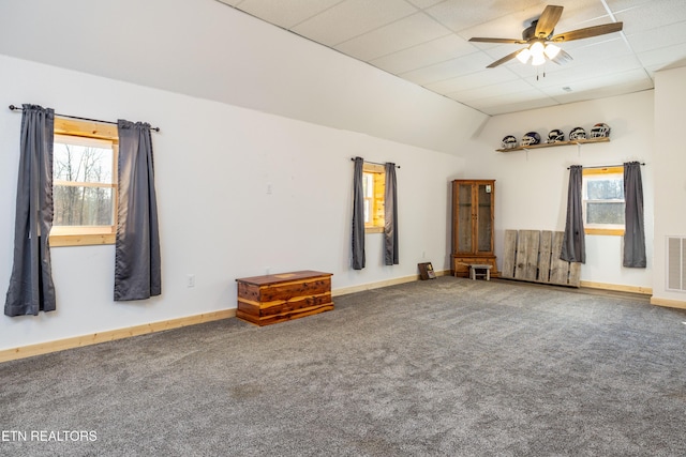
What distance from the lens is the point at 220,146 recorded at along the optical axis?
4.64m

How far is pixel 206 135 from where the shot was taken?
452 centimetres

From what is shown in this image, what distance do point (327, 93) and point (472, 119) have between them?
3.70 metres

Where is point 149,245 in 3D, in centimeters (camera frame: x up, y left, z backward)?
(-17, 195, -397)

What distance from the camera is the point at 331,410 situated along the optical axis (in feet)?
8.16

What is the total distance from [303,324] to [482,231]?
487 cm

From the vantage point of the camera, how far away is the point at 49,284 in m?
3.43

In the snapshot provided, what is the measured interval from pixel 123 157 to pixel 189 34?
135 cm

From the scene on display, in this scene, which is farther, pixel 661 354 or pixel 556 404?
pixel 661 354

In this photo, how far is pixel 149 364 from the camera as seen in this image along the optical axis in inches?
127

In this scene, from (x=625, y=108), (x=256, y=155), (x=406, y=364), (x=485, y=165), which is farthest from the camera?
(x=485, y=165)

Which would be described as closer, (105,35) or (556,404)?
(556,404)

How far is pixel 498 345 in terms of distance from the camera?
378 cm

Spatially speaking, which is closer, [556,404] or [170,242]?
[556,404]

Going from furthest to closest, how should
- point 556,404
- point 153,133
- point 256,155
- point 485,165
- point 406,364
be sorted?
point 485,165 > point 256,155 > point 153,133 > point 406,364 > point 556,404

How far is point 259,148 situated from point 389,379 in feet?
10.9

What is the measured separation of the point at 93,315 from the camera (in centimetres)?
375

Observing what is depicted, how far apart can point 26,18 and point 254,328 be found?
3.39 m

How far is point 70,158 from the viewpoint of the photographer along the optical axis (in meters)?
3.83

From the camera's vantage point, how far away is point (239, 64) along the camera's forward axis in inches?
170

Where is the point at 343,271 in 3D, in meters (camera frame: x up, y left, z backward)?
(-0.67, -0.01, -6.14)

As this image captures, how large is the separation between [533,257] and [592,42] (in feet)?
13.1

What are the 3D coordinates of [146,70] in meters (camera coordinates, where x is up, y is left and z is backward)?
(1.58, 1.96, -3.92)
